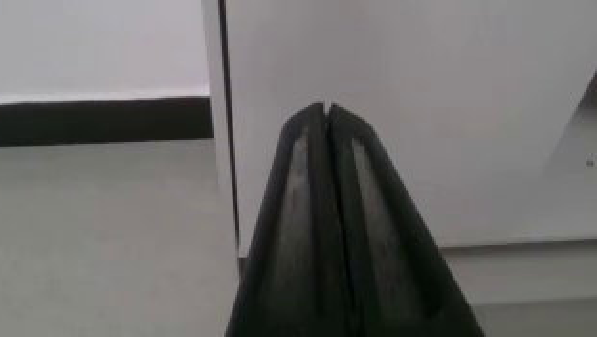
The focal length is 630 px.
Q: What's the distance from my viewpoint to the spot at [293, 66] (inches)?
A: 13in
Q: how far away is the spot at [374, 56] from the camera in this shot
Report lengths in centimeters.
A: 33cm
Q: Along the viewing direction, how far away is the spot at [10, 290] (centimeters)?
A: 59cm
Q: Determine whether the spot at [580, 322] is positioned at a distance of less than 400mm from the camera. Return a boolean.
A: False
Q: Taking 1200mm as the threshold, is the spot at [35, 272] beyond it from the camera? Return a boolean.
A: False
